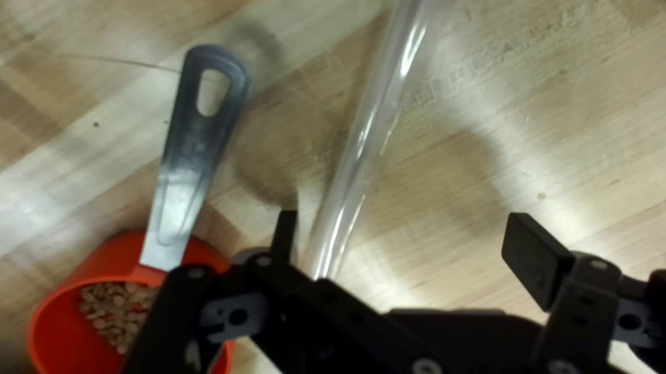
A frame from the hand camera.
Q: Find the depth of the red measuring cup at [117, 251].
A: ~0.144 m
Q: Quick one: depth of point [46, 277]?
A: ~0.170 m
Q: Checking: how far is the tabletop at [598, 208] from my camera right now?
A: ~0.170 m
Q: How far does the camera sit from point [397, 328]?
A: ~0.080 m
